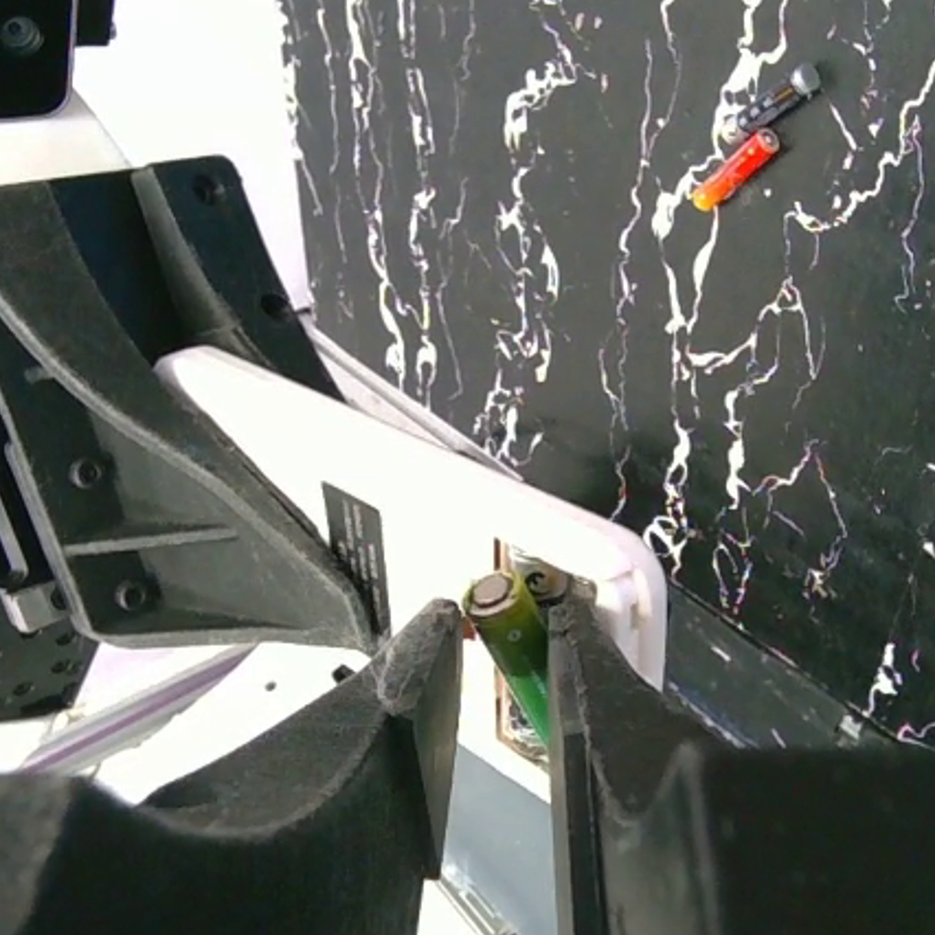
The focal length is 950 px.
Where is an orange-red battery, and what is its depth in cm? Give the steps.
Position in the image: (756, 152)
Edges: (697, 208), (773, 135)
Apparent span = sqrt((773 - 697)^2 + (208 - 135)^2) = 105 px
Actual span: about 4.2 cm
Distance = focal length * actual span / apparent span = 950 * 4.2 / 105 = 38.0 cm
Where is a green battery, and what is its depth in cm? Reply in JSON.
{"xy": [503, 617], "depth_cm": 14.1}
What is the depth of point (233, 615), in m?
0.20
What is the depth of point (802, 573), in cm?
42.6
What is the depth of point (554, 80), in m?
0.44
